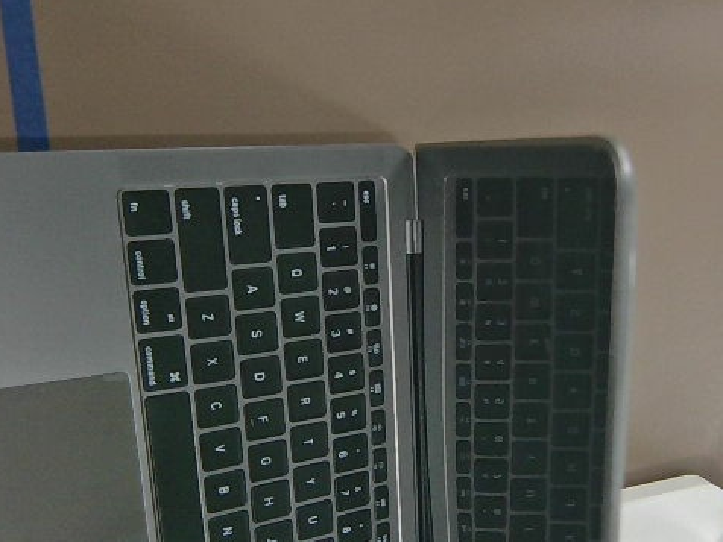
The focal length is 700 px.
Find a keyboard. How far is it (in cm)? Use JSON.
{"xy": [255, 280], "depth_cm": 29.3}
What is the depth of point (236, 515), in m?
0.305
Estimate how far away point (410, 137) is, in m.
0.317
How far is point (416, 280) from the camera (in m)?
0.322
